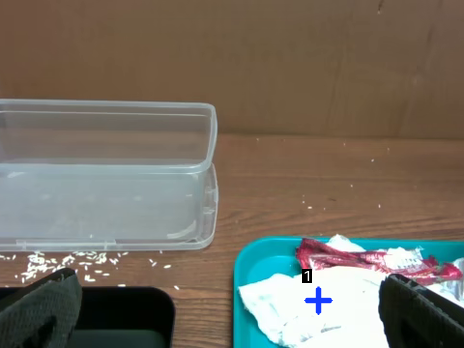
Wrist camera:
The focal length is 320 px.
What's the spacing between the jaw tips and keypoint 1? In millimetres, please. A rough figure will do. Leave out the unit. 189
